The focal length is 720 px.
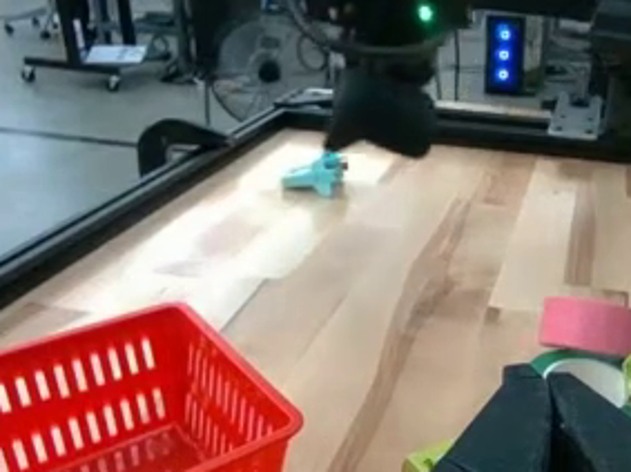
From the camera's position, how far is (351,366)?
0.398m

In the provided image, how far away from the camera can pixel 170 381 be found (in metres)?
0.342

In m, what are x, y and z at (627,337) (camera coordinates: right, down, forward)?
(0.147, 0.048, 0.319)

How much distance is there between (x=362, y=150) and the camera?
723mm

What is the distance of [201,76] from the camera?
12.026 feet

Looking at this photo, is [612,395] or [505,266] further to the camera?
[505,266]

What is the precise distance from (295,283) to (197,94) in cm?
335.6

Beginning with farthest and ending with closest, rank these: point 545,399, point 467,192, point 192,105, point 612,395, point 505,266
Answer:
point 192,105 → point 467,192 → point 505,266 → point 612,395 → point 545,399

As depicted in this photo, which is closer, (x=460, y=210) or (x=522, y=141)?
(x=460, y=210)

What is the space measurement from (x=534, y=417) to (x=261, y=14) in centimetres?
365.9

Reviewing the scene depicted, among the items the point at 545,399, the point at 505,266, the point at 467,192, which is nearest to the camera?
the point at 545,399

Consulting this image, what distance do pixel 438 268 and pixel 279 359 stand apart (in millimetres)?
145

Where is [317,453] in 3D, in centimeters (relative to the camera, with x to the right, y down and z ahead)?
(0.2, 10.0, 33.6)

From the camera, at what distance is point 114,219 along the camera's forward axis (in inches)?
22.05

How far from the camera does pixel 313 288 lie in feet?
1.571

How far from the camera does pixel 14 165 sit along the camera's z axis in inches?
115.77

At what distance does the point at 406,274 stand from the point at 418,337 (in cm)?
7.7

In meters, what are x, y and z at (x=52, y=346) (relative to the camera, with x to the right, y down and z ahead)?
(-0.103, 0.045, 0.317)

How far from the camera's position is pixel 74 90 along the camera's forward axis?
3.825 metres

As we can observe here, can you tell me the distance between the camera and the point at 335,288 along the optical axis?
477 millimetres

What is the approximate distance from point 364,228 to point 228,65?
3.170m

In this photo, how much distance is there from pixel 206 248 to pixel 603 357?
306 mm

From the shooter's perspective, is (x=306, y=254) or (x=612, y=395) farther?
(x=306, y=254)
